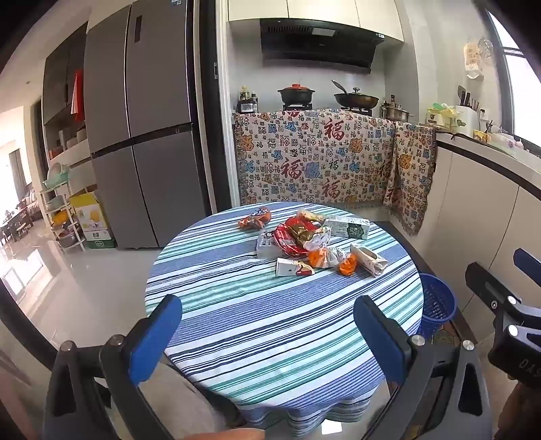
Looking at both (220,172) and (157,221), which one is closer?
(220,172)

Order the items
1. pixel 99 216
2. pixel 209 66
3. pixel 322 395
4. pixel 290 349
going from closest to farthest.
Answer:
pixel 322 395 < pixel 290 349 < pixel 209 66 < pixel 99 216

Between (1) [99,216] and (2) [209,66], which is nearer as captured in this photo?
(2) [209,66]

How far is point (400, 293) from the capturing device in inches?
13.62

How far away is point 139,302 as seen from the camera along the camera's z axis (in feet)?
3.189

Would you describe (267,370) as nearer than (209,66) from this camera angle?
Yes

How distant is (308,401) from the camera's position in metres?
0.199

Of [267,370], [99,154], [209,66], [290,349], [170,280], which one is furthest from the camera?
[99,154]

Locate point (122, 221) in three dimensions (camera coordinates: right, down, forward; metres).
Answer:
(-1.015, -0.084, 1.208)

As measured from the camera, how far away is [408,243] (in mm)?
1048

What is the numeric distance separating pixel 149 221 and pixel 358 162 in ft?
4.416

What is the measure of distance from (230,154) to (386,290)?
3.060ft

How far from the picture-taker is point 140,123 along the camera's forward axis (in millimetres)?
883

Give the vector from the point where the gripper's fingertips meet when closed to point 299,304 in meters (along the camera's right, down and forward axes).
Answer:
(0.060, 0.093, 0.225)

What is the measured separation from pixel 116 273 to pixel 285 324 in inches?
54.74

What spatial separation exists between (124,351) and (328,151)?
1.155 m

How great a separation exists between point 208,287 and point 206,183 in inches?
31.90

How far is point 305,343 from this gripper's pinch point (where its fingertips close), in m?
0.212

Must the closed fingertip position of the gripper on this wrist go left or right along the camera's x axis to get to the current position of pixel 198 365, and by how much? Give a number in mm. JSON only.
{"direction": "left", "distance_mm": 101}

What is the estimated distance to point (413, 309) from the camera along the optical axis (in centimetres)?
30.4

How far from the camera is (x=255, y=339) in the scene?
0.964ft

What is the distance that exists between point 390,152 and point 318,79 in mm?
828

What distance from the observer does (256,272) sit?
43.5 centimetres

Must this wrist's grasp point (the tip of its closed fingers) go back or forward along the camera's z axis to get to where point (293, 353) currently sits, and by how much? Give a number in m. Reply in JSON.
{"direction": "forward", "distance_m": 0.138}

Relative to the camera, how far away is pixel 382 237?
527 mm

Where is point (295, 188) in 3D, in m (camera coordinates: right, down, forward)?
(0.162, -0.251, 1.145)

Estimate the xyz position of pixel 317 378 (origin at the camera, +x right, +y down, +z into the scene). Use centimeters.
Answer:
(7.1, 20.1, 22.9)
